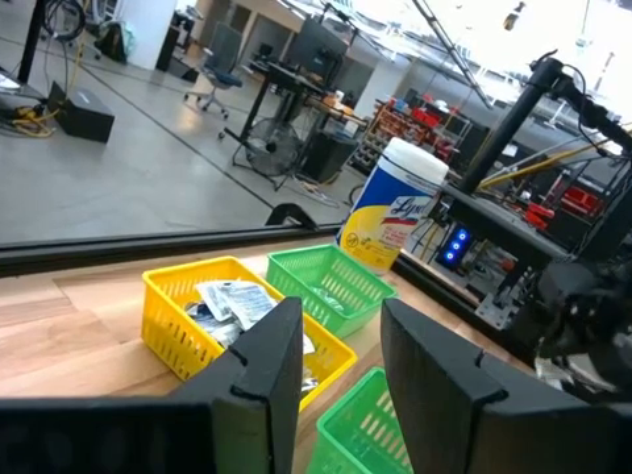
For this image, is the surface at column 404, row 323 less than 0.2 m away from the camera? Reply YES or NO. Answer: YES.
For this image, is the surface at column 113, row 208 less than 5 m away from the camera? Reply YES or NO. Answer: YES.
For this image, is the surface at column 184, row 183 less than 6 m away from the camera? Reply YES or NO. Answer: YES.
